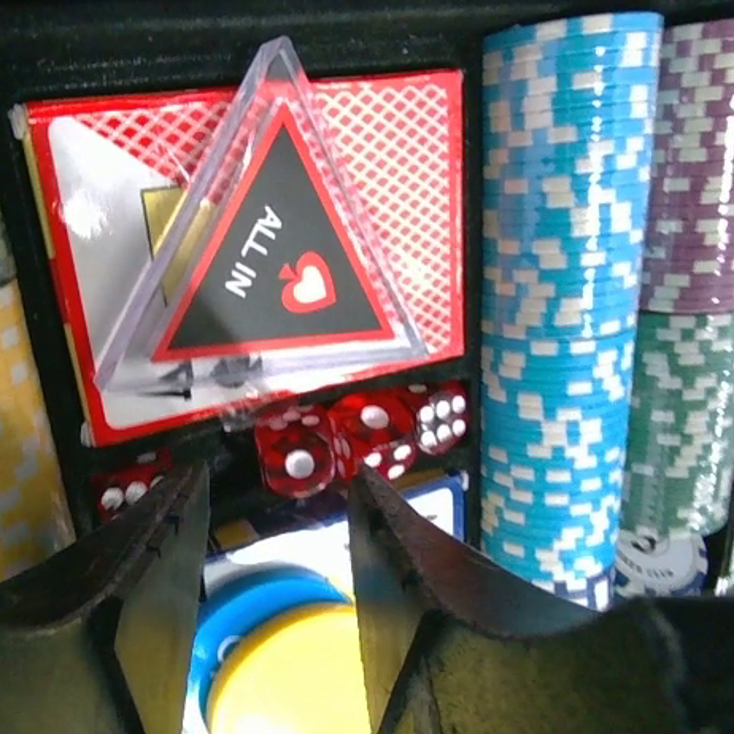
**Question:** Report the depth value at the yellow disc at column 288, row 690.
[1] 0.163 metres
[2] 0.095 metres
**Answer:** [1] 0.163 metres

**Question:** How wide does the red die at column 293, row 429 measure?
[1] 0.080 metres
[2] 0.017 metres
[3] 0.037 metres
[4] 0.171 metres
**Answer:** [2] 0.017 metres

